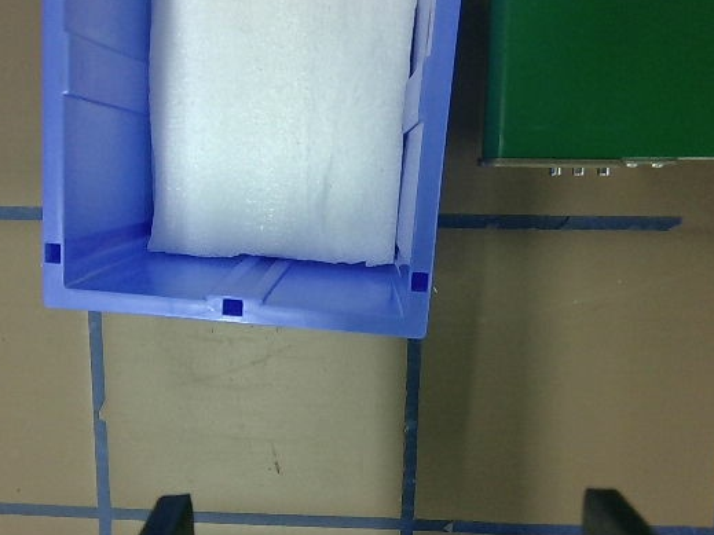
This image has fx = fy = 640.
Query: What's the distance to the blue bin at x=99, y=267 from the camera position?
Result: Roughly 14.4 in
Query: For alignment with the blue bin, what lateral step should the arm take?
Result: 5.8 in left
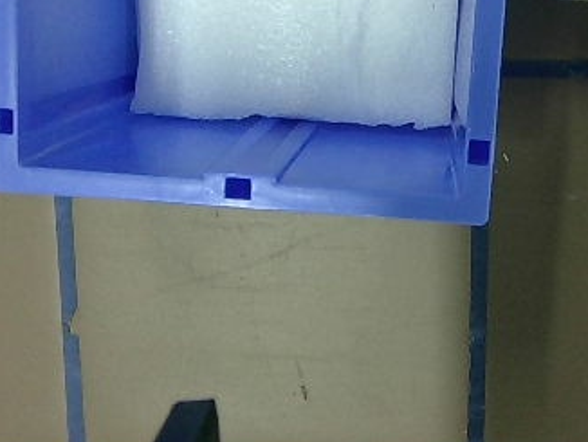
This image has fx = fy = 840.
Query: What's the distance to the blue bin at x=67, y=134 from the camera position?
Result: Roughly 14.6 in
Query: For alignment with the blue bin, what lateral step should the arm take?
Result: 6.4 in left
